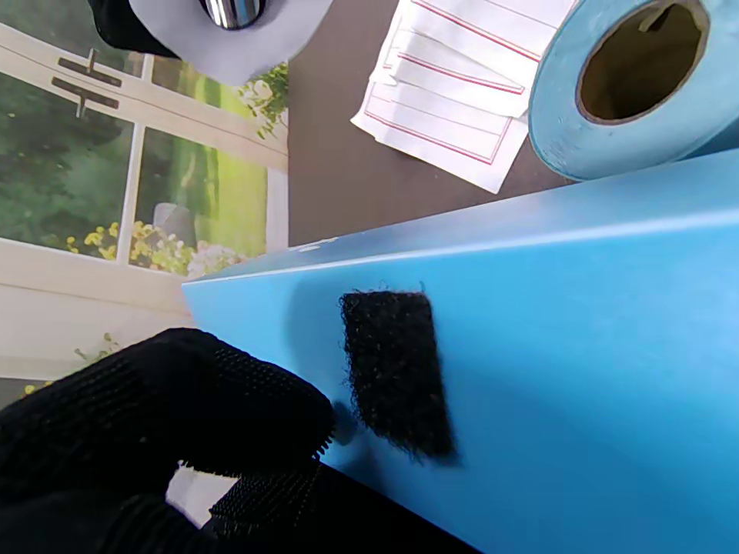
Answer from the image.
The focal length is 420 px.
camera to the spot at (456, 372) distance pls
I need it in millimetres.
Looks like 66 mm.
depth of the spot at (215, 257)
I need it in millimetres.
The spot at (215, 257) sits about 515 mm away.
Tell me if the spot at (660, 105) is farther away than the spot at (178, 282).
Nope
Please report the distance between the lens and the spot at (712, 119). I need it in millimetres.
125 mm from the camera.
What distance separates the spot at (13, 294) from the camera? I need it in millimetres.
It's 360 mm away.
how far is it the spot at (712, 119) to the spot at (660, 105)
I need it in millimetres.
About 16 mm apart.
Please verify whether the lens is less than 600 mm from the spot at (21, 348).
Yep
